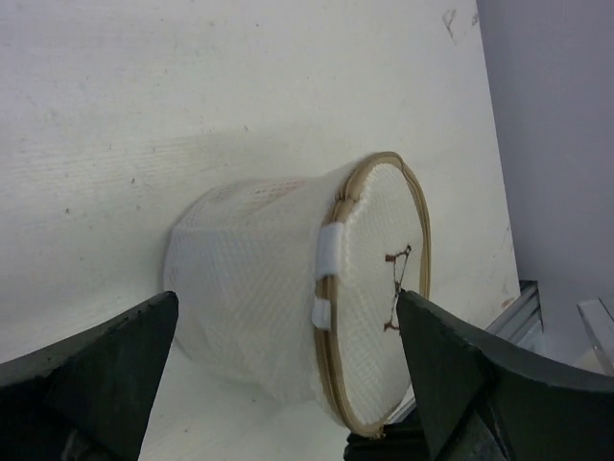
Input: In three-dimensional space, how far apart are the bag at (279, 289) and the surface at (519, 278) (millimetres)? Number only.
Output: 635
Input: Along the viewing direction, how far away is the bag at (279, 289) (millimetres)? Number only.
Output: 183
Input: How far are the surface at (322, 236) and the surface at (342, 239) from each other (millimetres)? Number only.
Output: 9
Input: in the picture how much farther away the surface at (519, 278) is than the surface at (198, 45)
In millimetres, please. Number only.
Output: 396
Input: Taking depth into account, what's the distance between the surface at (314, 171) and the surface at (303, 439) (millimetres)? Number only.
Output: 247
